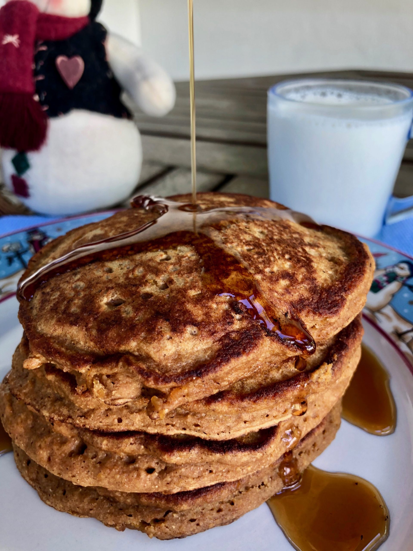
Weighing the pancake at (200,413) against the snowman's white body at (80,163) for camera distance, the nearer is the pancake.
Seen from the camera, the golden brown pancake top at (182,303) lies at a depth of 230 millimeters.
Physically, the golden brown pancake top at (182,303) is about 119 millimeters in length.
